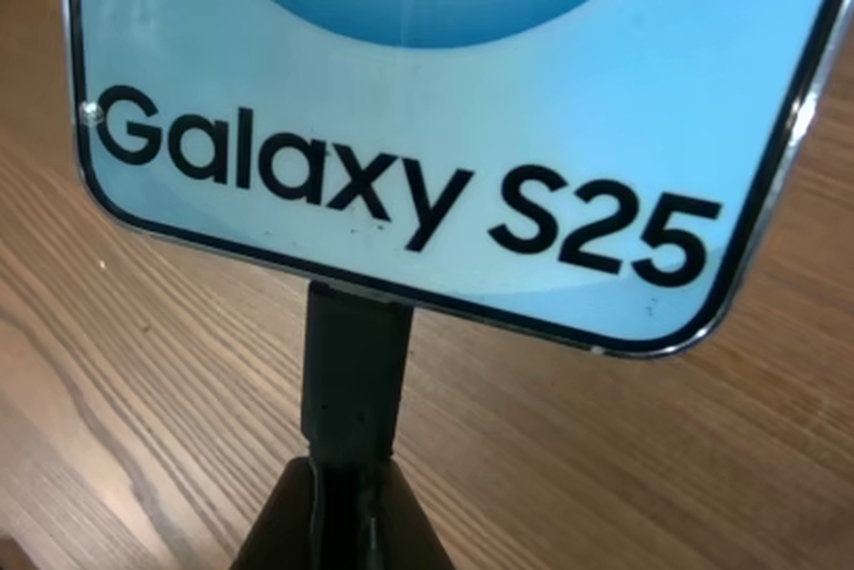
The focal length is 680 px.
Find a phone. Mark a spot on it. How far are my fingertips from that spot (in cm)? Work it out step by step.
Where the fingertips would meet: at (342, 489), depth ≈ 9.5 cm
Phone: at (445, 78), depth ≈ 6.2 cm
Forward = object depth − fingertip depth = 6.2 − 9.5 = -3.3 cm
Right of the fingertips ≈ 1.0 cm
Down from the fingertips ≈ -5.0 cm
Distance = √(forward² + right² + down²) = √((-3.3)² + 1.0² + (-5.0)²) = 6.1 cm
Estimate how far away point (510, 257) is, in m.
0.066
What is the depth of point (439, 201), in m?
0.066
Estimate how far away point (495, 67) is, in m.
0.061
